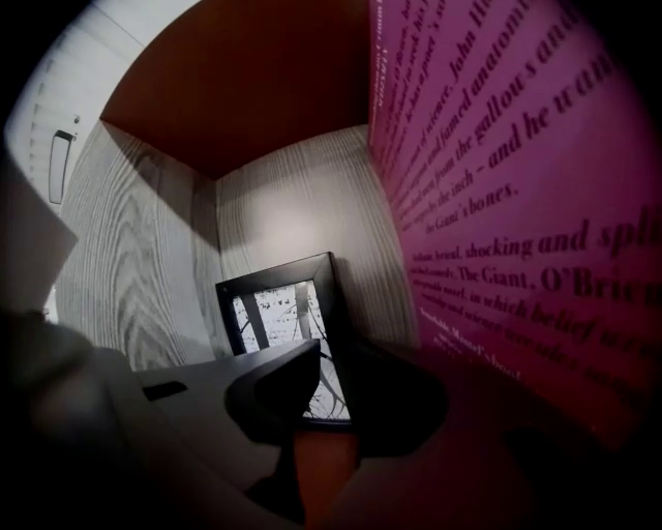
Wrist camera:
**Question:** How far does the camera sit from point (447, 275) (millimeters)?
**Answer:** 58

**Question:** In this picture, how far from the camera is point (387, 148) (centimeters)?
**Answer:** 7.8

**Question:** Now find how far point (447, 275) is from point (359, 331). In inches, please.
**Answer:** 3.0

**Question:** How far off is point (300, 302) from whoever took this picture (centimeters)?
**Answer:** 11.7

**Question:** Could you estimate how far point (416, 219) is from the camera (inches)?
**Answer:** 2.9

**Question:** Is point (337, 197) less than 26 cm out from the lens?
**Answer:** yes

